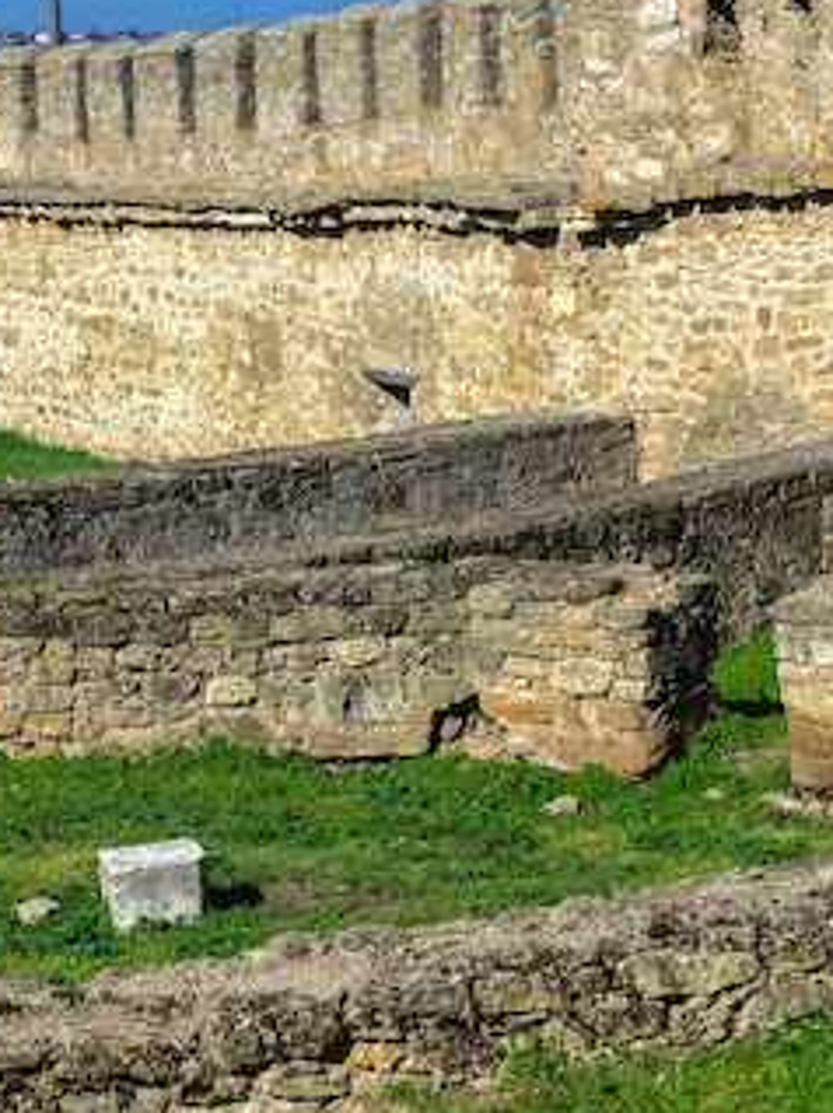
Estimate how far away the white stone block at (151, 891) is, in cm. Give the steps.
Edges: (99, 885), (204, 885)
Physical size ≈ 30.5 cm
Apparent size = 204 − 99 = 105 px
Focal length ≈ 2770 px
Depth = focal length × physical size ÷ apparent size = 2770 × 30.5 ÷ 105 = 804.6 cm
